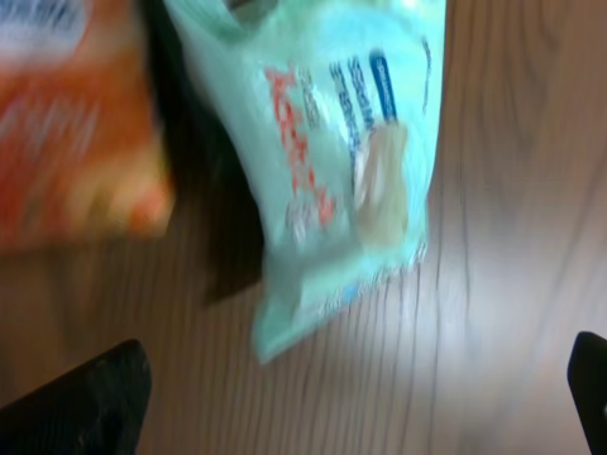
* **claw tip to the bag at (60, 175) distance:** 0.098 m
